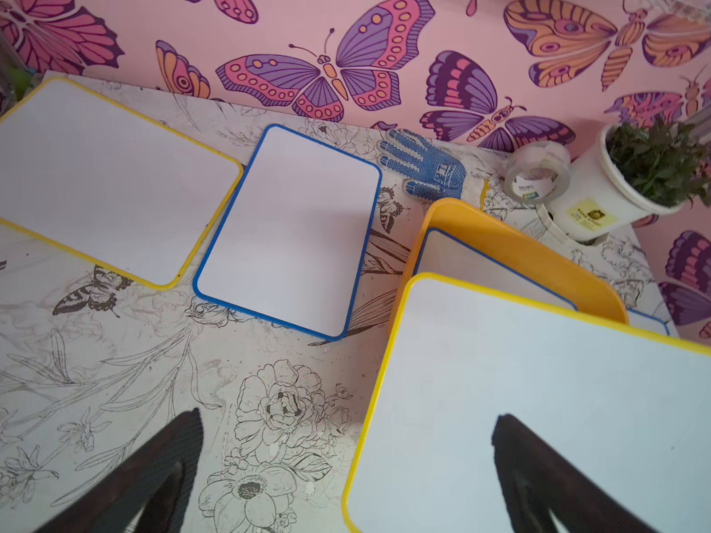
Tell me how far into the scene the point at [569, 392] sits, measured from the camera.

approximately 22.3 cm

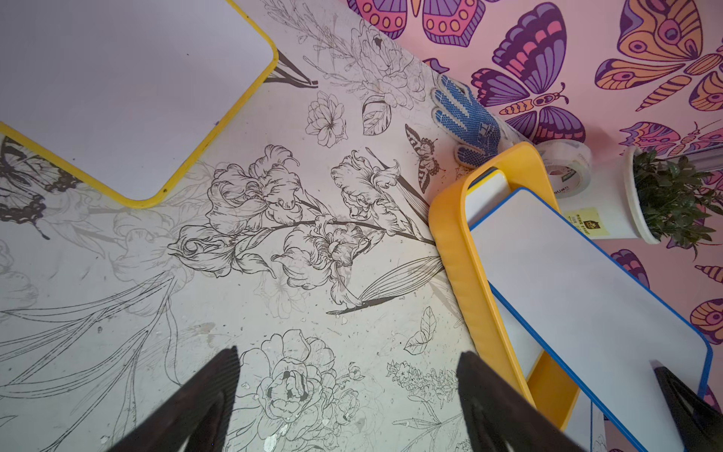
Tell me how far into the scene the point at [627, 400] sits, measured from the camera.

approximately 28.5 cm

